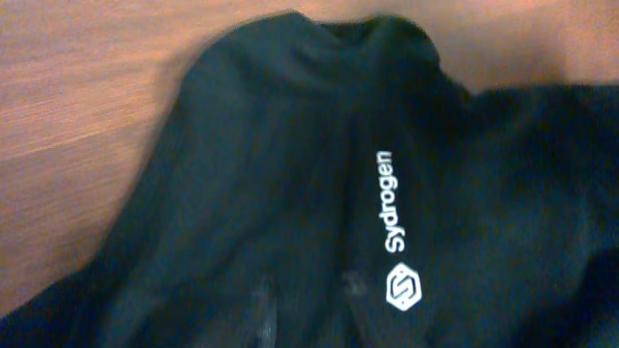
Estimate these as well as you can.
What lateral offset separates the black cloth located at (370, 208) from the gripper's fingertips? Tell me briefly.
Answer:
Just about 38 millimetres to the right.
Align with the logo located at (402, 276): left or right? Tell me briefly.
Answer:
Confirmed: right.
Distance from the jaw tips to the black cloth located at (370, 208) along the approach axis? Tell me briefly.
Answer:
Close to 95 millimetres.
How far ahead of your fingertips is the logo located at (402, 276), counting only the way the gripper faces? Tell me briefly.
Answer:
66 millimetres or so.
